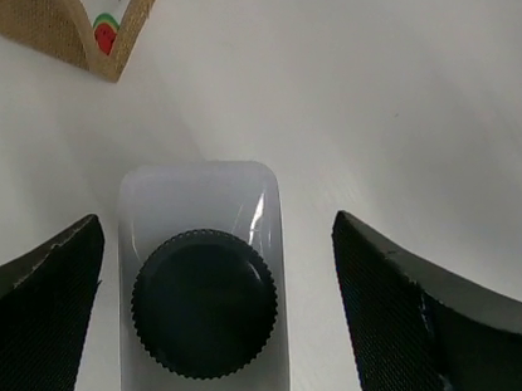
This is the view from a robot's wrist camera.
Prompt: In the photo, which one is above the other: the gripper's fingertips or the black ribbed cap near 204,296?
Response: The gripper's fingertips

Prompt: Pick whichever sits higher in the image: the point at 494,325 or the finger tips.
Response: The finger tips

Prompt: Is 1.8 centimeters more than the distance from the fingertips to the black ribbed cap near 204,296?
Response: No

